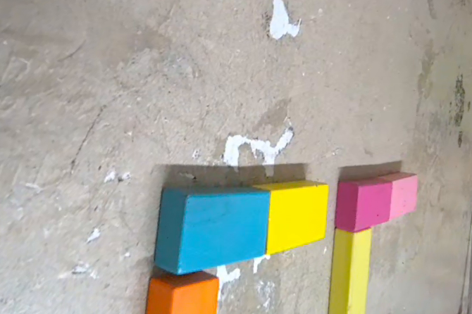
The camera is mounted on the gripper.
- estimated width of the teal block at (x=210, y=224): 1.2 inches
